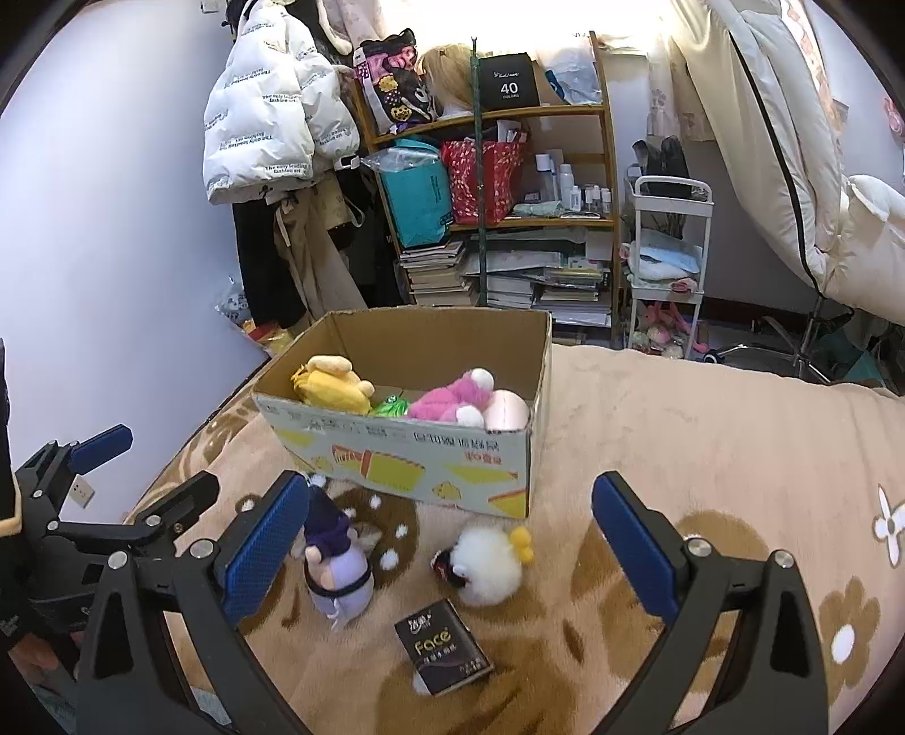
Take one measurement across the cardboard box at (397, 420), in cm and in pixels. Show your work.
Actual size ~ 17.8 cm
Endpoints: (387, 492), (414, 306)
Size in the image = sqrt((414 - 387)**2 + (492 - 306)**2) = 188 px
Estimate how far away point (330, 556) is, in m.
0.204
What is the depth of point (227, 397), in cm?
117.2
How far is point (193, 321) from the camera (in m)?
0.987
